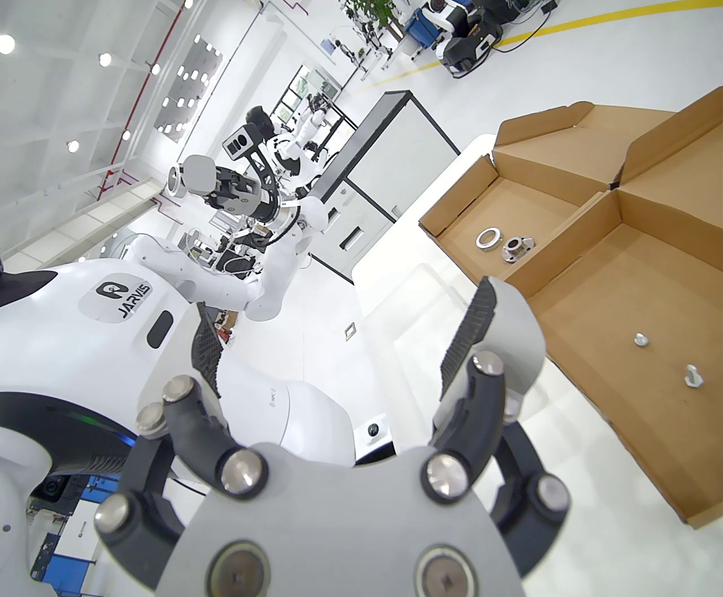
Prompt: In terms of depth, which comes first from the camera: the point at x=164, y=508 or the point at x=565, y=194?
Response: The point at x=164, y=508.

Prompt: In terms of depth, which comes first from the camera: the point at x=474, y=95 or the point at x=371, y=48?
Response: The point at x=474, y=95.

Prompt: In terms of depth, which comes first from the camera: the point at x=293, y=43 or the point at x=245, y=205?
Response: The point at x=245, y=205.

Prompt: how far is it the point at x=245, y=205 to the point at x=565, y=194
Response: 0.55 meters.

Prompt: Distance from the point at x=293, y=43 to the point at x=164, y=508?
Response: 5.64 meters.

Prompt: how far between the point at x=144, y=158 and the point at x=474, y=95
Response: 5.83 meters.

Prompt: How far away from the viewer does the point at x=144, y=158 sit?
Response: 5.14 meters.

